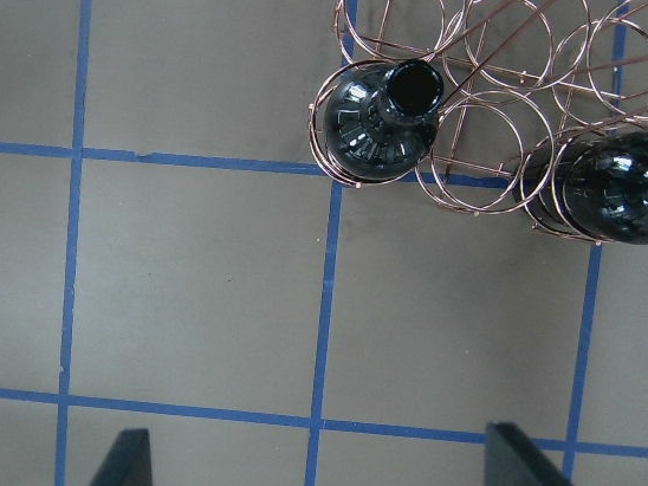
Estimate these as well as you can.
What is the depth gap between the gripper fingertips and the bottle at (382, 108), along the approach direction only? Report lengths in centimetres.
11.0 cm
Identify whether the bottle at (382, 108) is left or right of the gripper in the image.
right
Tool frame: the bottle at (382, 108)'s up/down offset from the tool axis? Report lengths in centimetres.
up 11.0 cm
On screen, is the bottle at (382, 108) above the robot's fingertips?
yes
